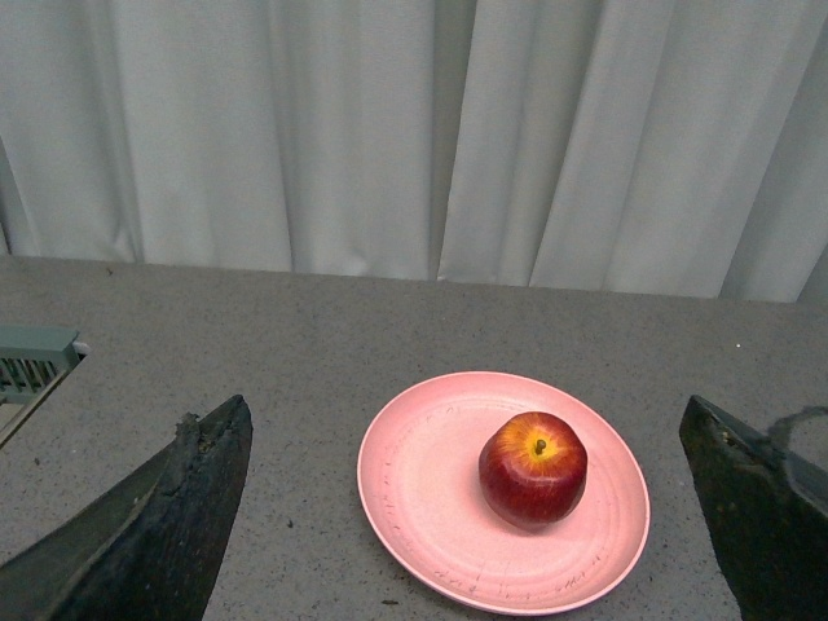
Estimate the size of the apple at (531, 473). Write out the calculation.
True size ≈ 8.2 cm
Opposite edges: (494, 511), (574, 431)
Apparent size = √((574 - 494)² + (511 - 431)²) = 113 px
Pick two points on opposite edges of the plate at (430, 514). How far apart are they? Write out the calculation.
True size ≈ 22.1 cm
Opposite edges: (370, 426), (636, 559)
Apparent size = √((636 - 370)² + (559 - 426)²) = 297 px
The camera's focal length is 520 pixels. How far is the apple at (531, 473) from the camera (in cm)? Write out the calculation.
Depth = focal length × true size / apparent size = 520 × 8.2 / 113 = 37.7 cm
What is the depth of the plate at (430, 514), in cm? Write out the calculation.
Depth = focal length × true size / apparent size = 520 × 22.1 / 297 = 38.7 cm
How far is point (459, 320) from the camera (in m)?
0.63
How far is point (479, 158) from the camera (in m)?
0.60
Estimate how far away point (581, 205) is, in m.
0.63
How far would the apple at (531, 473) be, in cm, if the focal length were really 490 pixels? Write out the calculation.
Depth = focal length × true size / apparent size = 490 × 8.2 / 113 = 35.6 cm
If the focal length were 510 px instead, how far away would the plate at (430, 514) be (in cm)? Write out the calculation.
Depth = focal length × true size / apparent size = 510 × 22.1 / 297 = 37.9 cm
